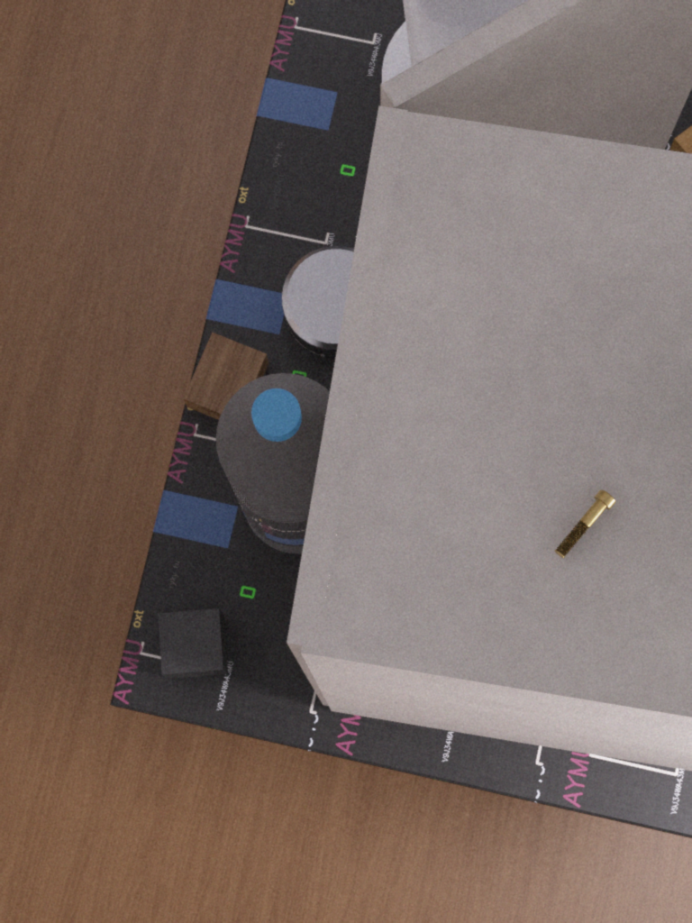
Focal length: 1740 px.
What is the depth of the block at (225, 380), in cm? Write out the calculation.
True span: about 6.1 cm
Endpoints: (210, 416), (242, 344)
Apparent span = sqrt((242 - 210)^2 + (416 - 344)^2) = 79 px
Distance from the camera = focal length * true span / apparent span = 1740 * 6.1 / 79 = 134.4 cm
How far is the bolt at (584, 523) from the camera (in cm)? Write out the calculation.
True span: about 3.6 cm
Endpoints: (559, 554), (609, 494)
Apparent span = sqrt((609 - 559)^2 + (554 - 494)^2) = 78 px
Distance from the camera = focal length * true span / apparent span = 1740 * 3.6 / 78 = 80.3 cm
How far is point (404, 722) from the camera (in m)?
1.323
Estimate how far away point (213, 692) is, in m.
1.340
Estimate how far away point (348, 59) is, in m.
1.437
